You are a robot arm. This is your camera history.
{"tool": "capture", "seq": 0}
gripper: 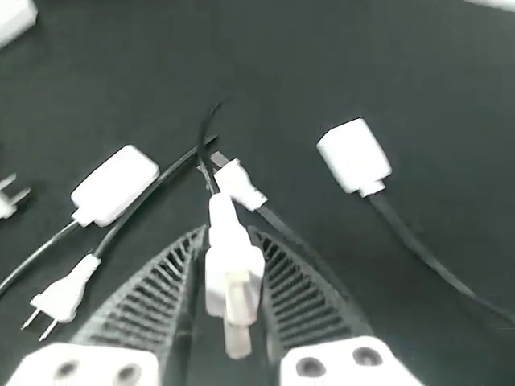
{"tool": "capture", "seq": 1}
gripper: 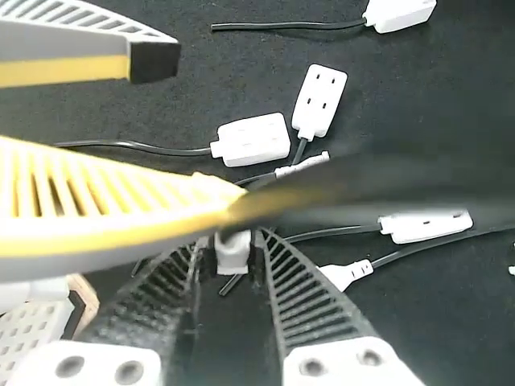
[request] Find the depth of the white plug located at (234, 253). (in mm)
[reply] 121 mm.
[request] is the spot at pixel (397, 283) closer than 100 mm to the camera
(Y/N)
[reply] N.
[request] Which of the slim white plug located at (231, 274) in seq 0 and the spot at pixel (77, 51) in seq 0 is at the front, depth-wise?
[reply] The slim white plug located at (231, 274) in seq 0.
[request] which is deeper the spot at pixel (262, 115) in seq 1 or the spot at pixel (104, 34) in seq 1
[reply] The spot at pixel (262, 115) in seq 1.
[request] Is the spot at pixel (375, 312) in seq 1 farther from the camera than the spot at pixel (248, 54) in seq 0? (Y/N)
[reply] N.
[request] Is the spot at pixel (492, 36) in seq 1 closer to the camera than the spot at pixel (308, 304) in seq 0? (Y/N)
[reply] N.
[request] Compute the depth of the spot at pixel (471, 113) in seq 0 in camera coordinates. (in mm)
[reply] 315 mm.
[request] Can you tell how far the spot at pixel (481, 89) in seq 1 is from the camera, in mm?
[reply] 288 mm.
